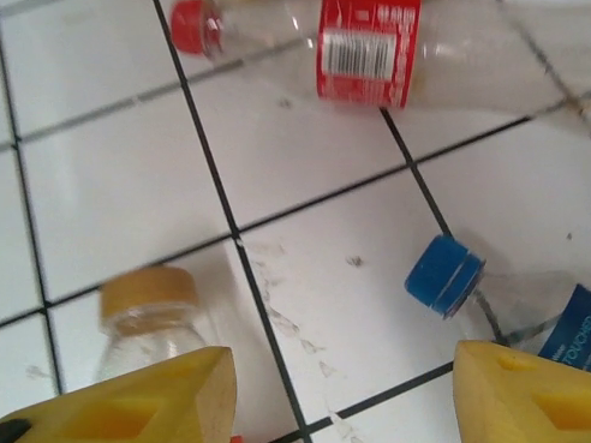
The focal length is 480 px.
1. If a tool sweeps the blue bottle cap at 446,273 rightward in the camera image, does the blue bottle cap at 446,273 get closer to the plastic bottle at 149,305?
No.
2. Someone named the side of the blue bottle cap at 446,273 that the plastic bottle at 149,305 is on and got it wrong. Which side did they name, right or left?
Right.
